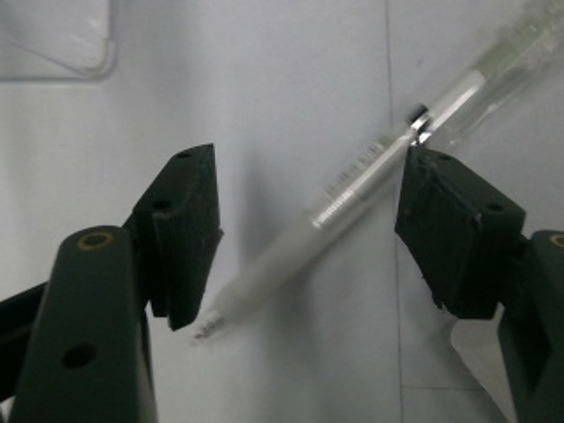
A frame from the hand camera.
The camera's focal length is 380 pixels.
Any idea how far the surface at (244, 397) is from the table at pixel (281, 89)? A rough figure will do.
about 98 mm

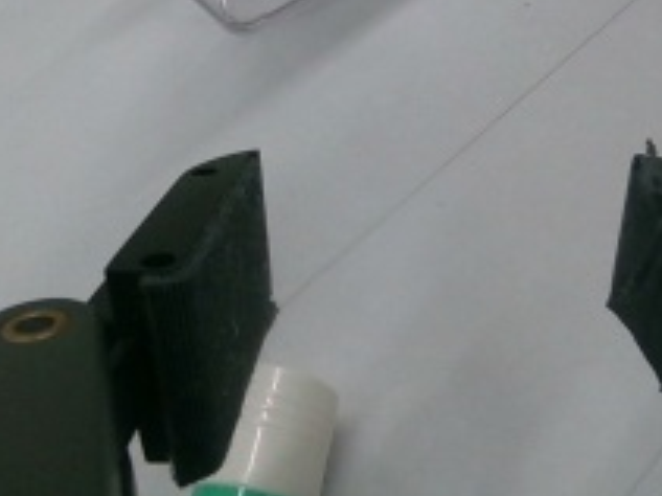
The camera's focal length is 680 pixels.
Any idea how far the surface at (478, 362) is from the surface at (83, 346)? A rough figure will do.
about 108 mm

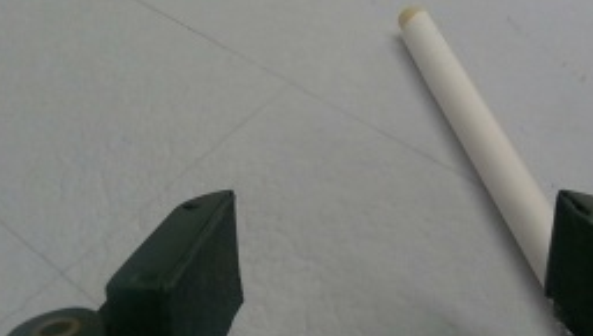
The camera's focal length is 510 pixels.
Any idea how far the white pen at pixel (473, 137) is from the surface at (318, 168)? A rough figure will do.
about 49 mm

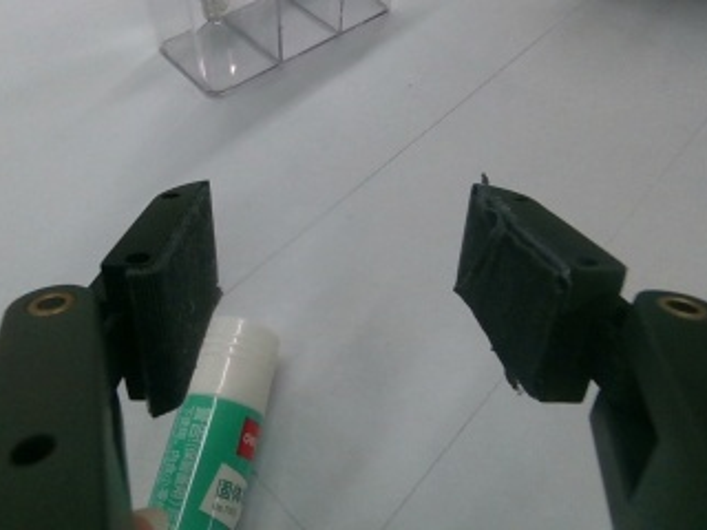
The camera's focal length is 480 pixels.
Any idea how far the glue stick at pixel (219, 425) is from the surface at (204, 400)? A rough figure will do.
about 8 mm

